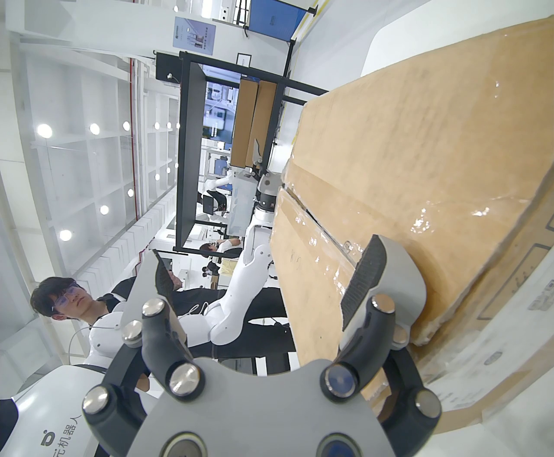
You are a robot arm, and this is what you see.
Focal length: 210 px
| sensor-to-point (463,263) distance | 76 millimetres |
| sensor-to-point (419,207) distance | 90 millimetres |
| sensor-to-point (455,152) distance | 83 millimetres |
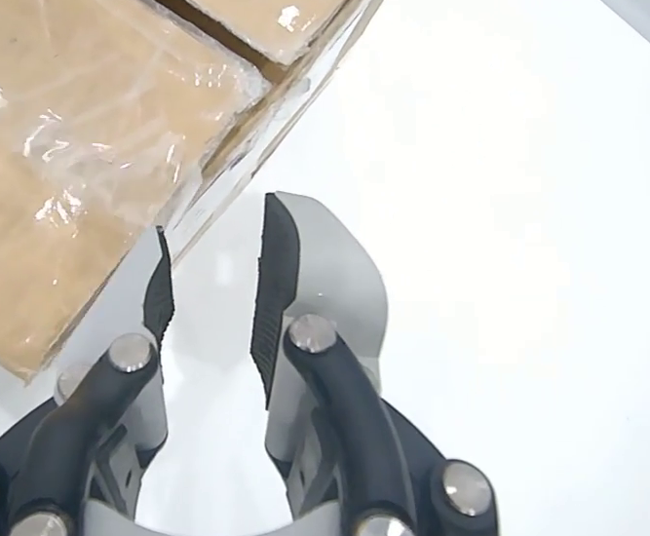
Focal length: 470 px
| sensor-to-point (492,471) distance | 351 millimetres |
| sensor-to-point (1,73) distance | 126 millimetres |
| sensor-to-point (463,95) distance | 352 millimetres |
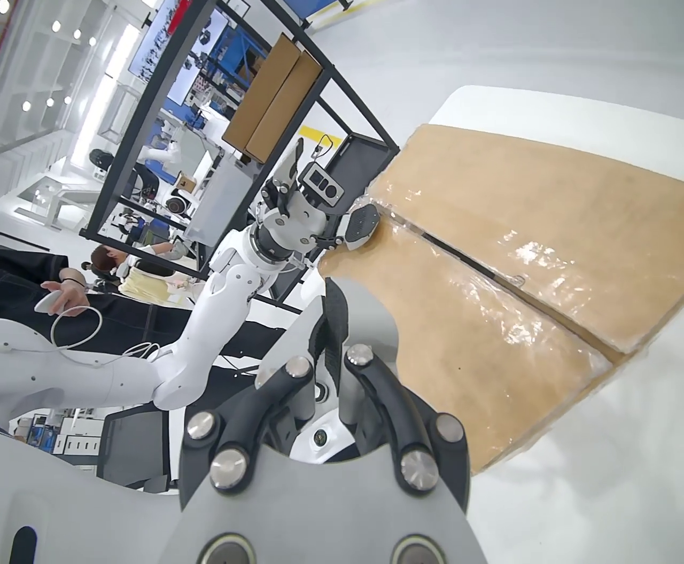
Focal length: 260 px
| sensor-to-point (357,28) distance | 2076 millimetres |
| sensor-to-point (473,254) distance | 221 millimetres |
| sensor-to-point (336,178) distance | 1015 millimetres |
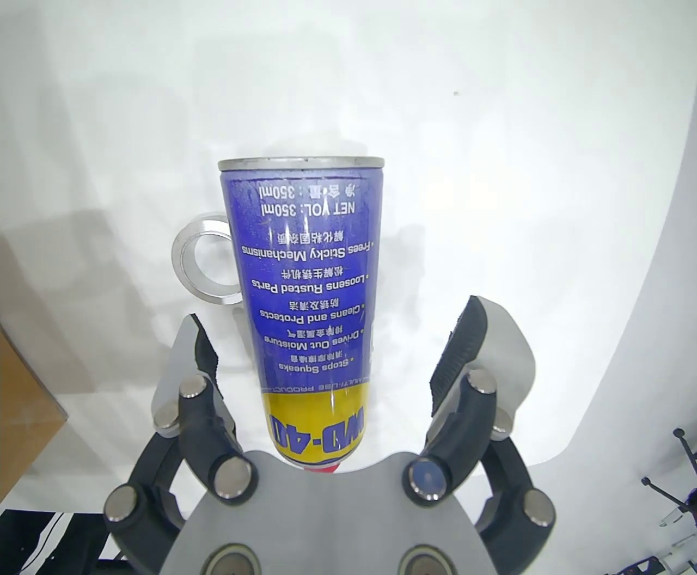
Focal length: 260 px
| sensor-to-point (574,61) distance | 127 millimetres |
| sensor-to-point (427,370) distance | 212 millimetres |
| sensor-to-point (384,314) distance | 187 millimetres |
